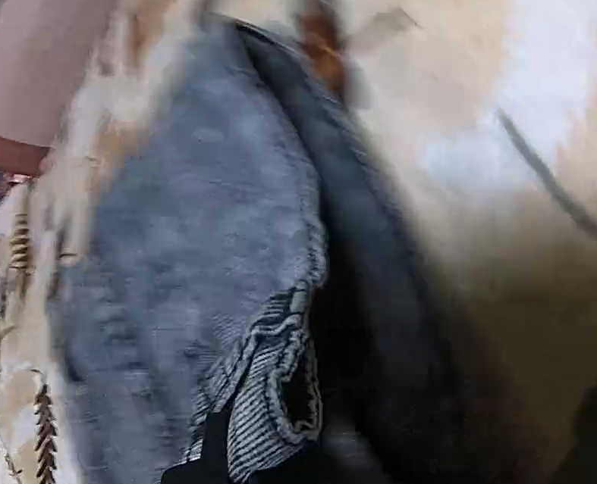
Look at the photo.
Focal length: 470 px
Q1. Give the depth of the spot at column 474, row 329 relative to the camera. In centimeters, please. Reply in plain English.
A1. I'd say 13.2 cm.

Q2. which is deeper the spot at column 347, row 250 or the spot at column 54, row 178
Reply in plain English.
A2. the spot at column 54, row 178

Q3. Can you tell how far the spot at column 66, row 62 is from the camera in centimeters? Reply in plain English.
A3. The spot at column 66, row 62 sits about 58.7 cm away.

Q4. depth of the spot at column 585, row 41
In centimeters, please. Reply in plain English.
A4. That's 11.4 cm.

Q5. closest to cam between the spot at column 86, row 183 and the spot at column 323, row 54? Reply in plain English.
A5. Going with the spot at column 323, row 54.

